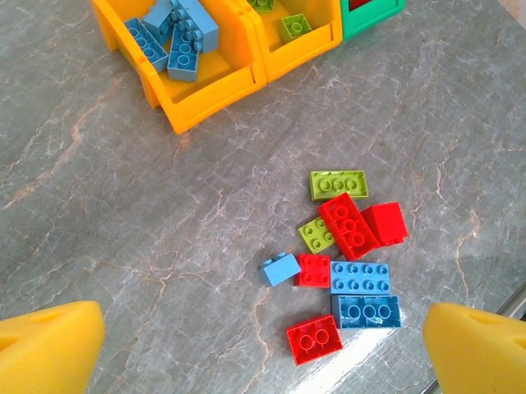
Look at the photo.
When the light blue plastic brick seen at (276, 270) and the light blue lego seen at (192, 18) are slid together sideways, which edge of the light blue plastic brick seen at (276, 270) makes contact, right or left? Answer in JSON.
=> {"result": "left"}
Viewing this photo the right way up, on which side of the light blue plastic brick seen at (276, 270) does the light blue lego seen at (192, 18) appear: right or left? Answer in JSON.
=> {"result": "left"}
